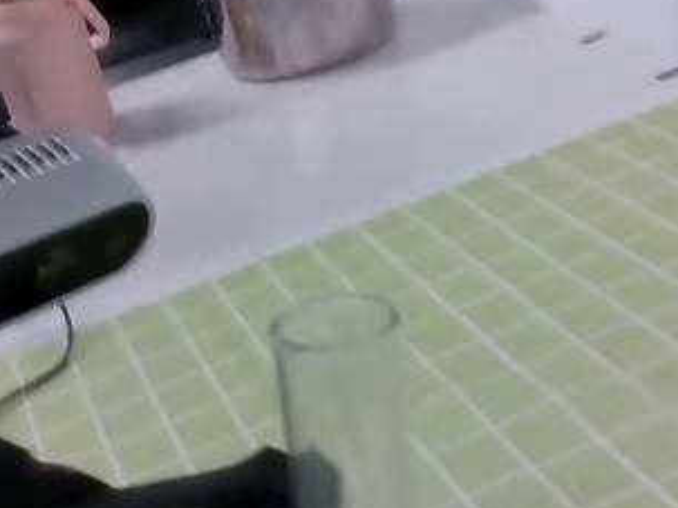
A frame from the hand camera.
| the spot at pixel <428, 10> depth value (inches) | 59.7 |
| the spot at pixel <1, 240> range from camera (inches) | 9.8 |
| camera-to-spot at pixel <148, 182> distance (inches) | 48.8 |
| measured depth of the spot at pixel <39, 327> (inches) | 39.2 |
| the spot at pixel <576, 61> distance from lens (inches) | 49.4 |
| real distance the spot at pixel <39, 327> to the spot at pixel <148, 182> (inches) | 10.9 |
